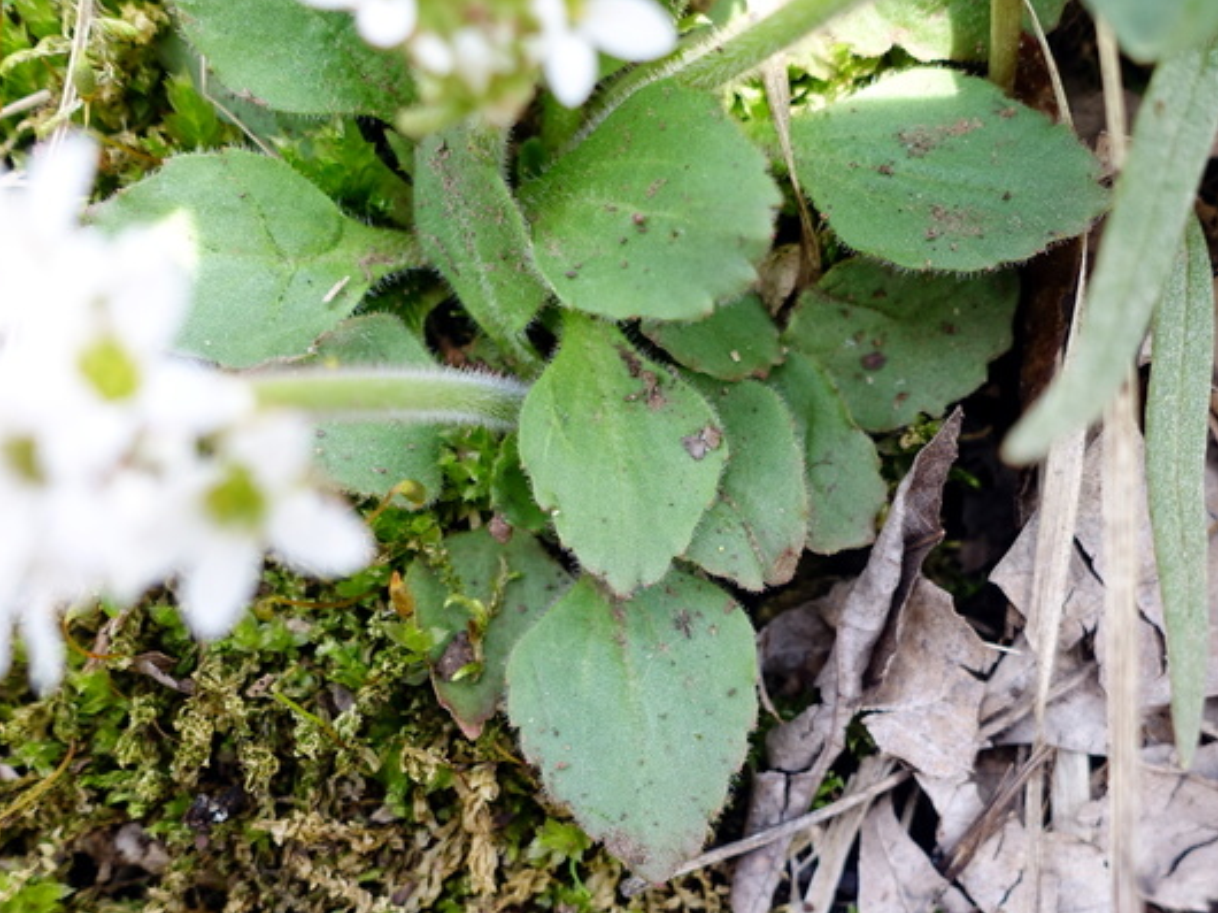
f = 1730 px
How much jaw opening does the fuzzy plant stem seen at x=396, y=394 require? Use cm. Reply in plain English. 0.3 centimetres or so.
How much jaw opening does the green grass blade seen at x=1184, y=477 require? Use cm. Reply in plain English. 0.4 centimetres or so.
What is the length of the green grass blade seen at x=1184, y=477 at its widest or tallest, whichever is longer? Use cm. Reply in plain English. Around 4.4 centimetres long.
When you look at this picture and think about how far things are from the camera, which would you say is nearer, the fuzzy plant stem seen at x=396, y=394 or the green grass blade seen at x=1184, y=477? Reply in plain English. The fuzzy plant stem.
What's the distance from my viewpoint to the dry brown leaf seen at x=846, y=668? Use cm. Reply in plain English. Its depth is about 15.8 centimetres.
